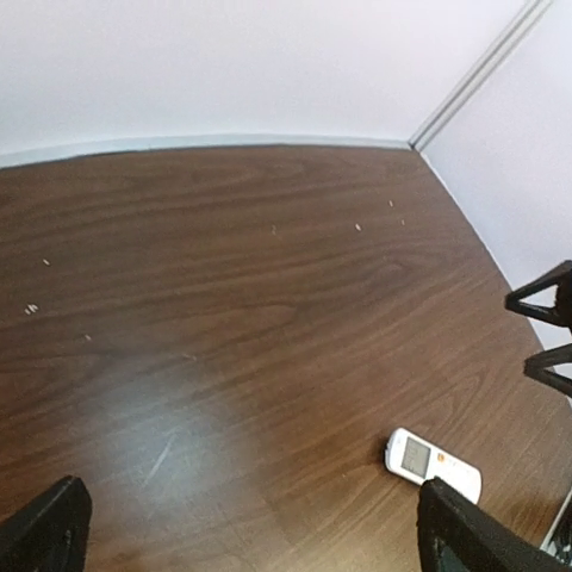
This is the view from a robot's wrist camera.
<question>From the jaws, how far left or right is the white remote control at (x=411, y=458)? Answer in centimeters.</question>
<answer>I'd say 16.0 centimeters to the right.</answer>
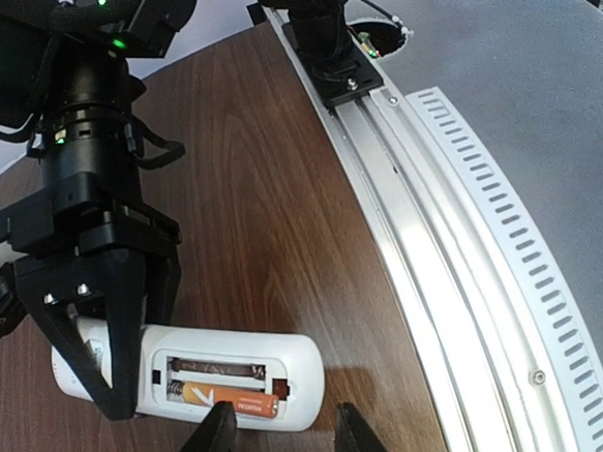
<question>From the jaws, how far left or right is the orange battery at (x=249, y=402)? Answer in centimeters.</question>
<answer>I'd say 1.4 centimeters to the left.</answer>
